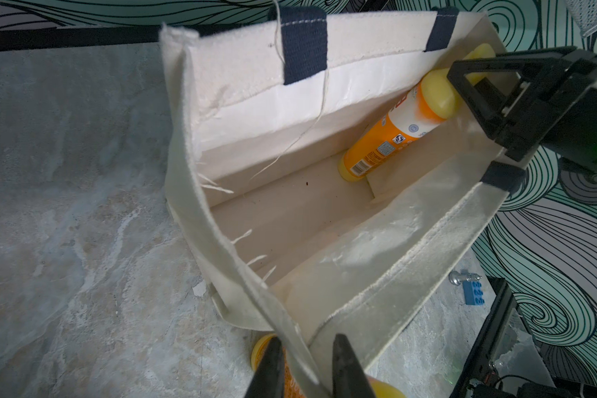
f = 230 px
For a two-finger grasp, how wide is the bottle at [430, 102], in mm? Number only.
47
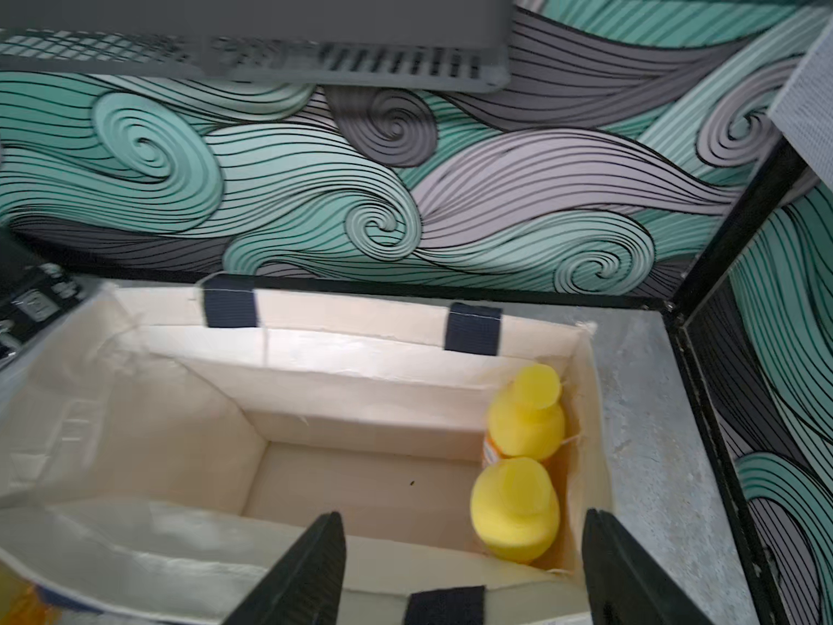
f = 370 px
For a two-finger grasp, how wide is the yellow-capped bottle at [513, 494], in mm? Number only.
49
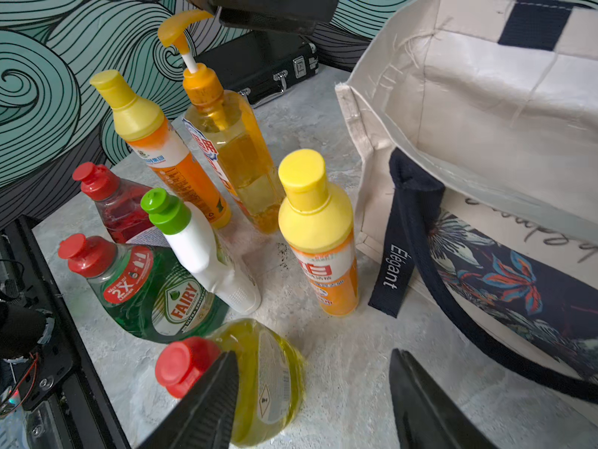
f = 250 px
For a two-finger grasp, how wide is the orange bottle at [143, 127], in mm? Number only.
50
